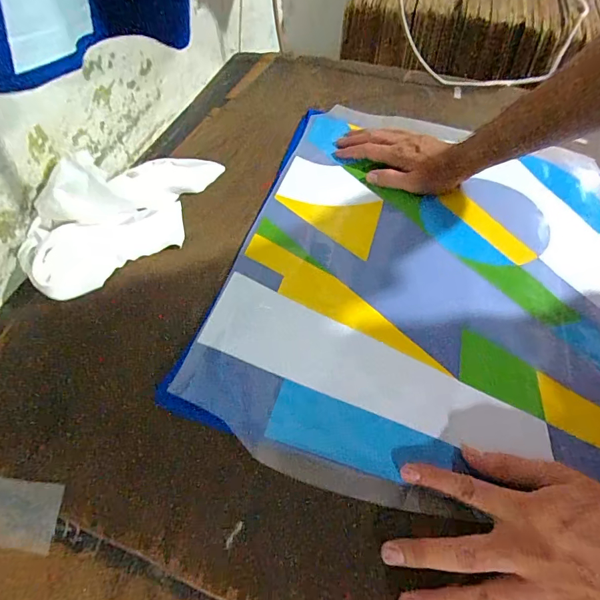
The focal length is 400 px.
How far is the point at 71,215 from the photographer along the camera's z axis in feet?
1.372

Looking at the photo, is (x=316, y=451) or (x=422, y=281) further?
(x=422, y=281)

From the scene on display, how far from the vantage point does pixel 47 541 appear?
287 millimetres

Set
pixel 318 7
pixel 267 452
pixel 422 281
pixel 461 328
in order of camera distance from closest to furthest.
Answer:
pixel 267 452
pixel 461 328
pixel 422 281
pixel 318 7

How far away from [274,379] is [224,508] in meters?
0.108

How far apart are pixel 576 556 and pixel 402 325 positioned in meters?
0.212

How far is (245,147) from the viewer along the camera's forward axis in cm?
57.9

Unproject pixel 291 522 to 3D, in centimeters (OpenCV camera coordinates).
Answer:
(-0.6, 16.5, 29.6)

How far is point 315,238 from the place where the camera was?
0.466 m

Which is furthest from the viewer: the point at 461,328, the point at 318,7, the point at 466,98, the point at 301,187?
the point at 318,7

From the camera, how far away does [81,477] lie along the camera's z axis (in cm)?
30.9

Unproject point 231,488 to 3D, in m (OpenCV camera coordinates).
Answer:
(-0.052, 0.144, 0.306)

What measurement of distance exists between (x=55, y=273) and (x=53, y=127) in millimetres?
154

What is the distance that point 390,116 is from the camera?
0.617 meters

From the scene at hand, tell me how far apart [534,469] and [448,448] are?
2.40 inches

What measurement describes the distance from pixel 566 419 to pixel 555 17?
817 mm

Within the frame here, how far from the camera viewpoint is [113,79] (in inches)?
18.72

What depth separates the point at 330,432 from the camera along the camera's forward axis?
33.4 centimetres

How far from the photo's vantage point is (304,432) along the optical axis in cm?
33.2

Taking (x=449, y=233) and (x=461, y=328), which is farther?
(x=449, y=233)

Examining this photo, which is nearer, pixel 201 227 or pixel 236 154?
pixel 201 227

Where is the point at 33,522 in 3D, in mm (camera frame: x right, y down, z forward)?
(-196, 164, 293)

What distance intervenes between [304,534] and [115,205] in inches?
14.75
